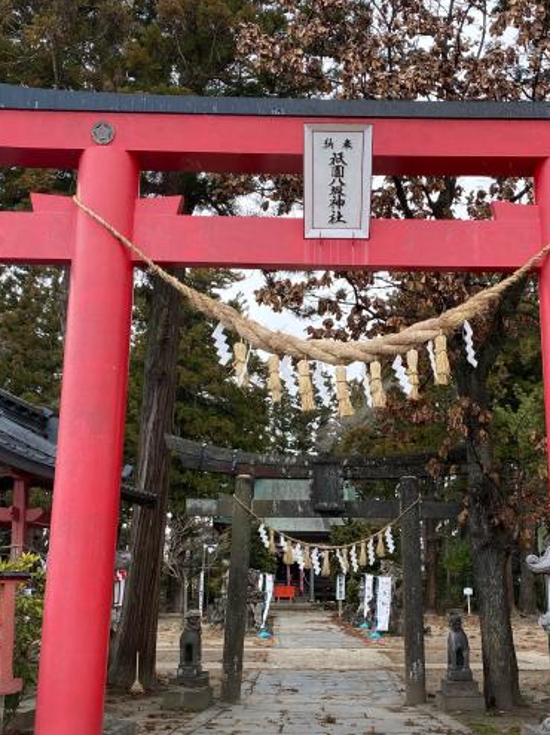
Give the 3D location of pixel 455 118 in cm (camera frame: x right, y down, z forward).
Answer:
(150, -204, 696)

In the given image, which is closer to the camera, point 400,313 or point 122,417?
point 122,417

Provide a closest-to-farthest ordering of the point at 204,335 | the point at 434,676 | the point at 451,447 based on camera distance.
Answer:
the point at 451,447, the point at 434,676, the point at 204,335

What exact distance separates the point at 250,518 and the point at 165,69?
7183mm

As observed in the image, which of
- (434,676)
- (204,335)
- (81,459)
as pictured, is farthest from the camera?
(204,335)

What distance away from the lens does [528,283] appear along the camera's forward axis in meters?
12.5

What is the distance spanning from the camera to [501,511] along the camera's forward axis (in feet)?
37.9

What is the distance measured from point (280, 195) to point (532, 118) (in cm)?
586

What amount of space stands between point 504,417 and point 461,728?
49.3ft

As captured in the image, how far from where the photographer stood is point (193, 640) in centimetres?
1273

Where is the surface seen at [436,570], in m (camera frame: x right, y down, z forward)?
(7.45, 9.37, 37.61)

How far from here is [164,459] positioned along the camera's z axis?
14.4 metres

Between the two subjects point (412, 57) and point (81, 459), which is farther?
point (412, 57)

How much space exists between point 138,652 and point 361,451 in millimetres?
14031

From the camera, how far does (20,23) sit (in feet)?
42.5

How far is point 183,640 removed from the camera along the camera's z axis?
12.7 meters

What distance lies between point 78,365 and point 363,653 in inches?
665

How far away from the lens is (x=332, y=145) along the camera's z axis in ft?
22.8

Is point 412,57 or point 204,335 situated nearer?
point 412,57

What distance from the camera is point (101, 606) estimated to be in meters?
6.41

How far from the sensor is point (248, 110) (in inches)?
277

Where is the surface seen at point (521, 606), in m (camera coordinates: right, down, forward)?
(10.43, 10.11, 34.23)

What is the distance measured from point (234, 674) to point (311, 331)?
554cm
